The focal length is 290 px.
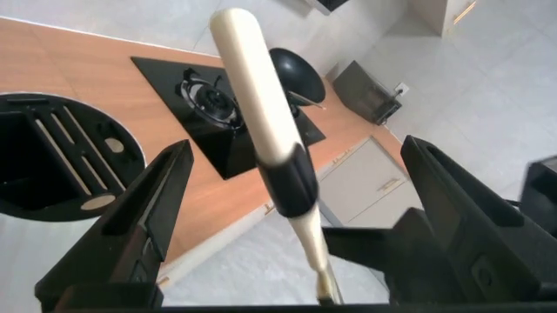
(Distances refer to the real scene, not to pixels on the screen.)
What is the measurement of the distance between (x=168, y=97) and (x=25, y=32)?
0.287 m

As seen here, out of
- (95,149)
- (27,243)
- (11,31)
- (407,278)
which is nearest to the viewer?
(407,278)

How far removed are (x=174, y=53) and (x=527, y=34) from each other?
1805 millimetres

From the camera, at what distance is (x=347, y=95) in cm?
184.5

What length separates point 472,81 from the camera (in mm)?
1725

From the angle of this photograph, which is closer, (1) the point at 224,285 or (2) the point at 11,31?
(2) the point at 11,31

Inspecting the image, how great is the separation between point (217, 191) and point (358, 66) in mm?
1484

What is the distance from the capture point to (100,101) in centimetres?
55.2

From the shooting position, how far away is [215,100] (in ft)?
2.681

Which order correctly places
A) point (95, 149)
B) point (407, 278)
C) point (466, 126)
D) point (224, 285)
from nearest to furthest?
point (407, 278) → point (95, 149) → point (224, 285) → point (466, 126)

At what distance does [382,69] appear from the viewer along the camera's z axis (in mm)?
1910

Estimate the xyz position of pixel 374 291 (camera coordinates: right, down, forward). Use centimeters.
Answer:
(66.8, 93.8, 199.0)

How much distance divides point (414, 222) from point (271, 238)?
1726 mm

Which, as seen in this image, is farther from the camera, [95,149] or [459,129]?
[459,129]

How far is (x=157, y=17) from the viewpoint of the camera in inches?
32.06

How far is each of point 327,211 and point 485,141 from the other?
1102 millimetres

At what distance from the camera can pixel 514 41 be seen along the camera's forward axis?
5.163 feet

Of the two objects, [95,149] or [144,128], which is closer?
[95,149]

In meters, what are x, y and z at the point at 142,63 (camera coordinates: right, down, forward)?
(-0.359, -0.249, 0.723)

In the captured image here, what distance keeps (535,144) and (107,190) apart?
2161 mm

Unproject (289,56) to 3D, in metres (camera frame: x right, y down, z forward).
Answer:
(0.038, -0.450, 1.219)

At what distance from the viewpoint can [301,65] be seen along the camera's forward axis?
1.237 meters

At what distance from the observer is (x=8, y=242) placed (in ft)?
0.648
